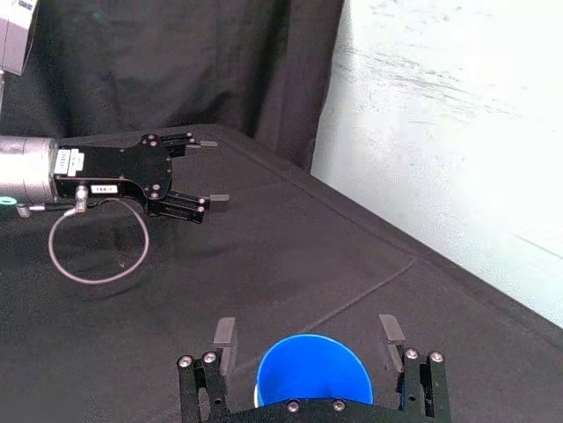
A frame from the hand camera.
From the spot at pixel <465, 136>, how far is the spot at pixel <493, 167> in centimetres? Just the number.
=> 7.8
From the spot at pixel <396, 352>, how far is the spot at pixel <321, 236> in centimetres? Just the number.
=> 32.0
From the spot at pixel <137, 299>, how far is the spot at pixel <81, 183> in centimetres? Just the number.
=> 12.4
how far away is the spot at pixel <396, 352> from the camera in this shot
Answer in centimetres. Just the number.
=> 15.7
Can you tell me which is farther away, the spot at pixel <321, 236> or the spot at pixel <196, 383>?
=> spot at pixel <321, 236>
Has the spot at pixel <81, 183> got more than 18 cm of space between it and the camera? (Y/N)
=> Y
